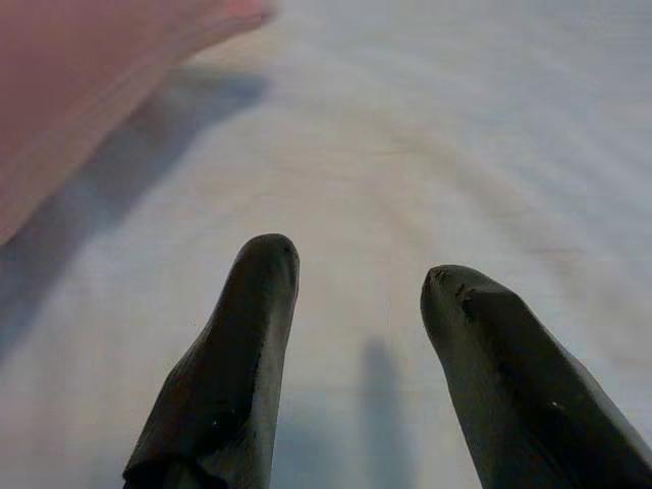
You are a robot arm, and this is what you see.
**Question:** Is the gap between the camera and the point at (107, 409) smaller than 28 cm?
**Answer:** Yep

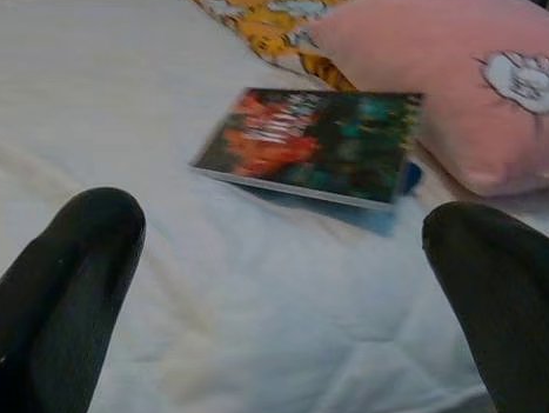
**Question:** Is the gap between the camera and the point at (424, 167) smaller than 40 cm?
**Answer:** Nope

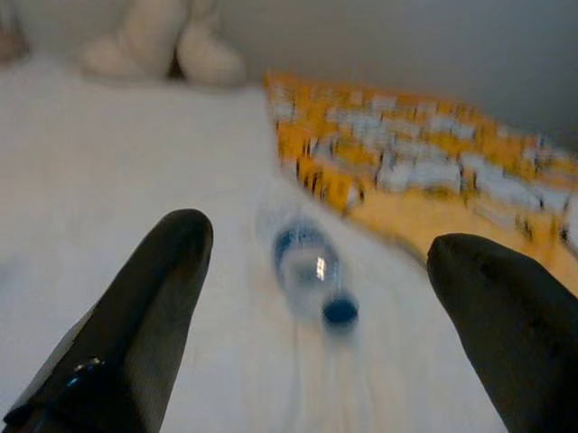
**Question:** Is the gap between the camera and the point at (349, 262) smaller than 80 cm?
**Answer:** Yep

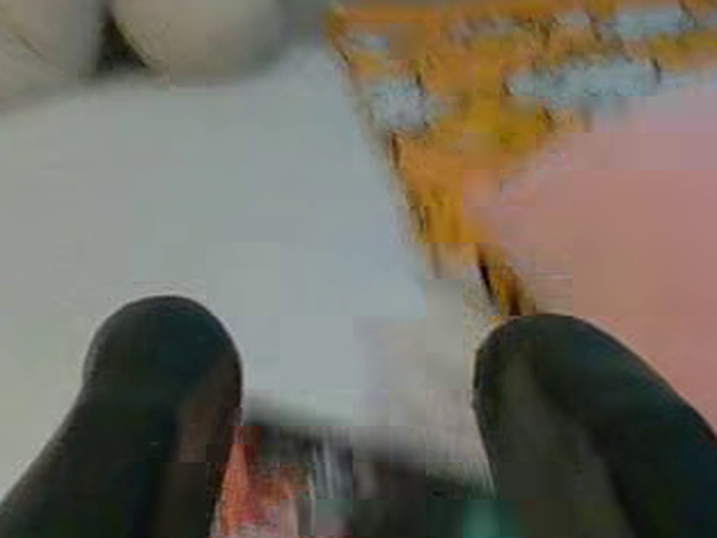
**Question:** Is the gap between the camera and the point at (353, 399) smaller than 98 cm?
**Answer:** Yep

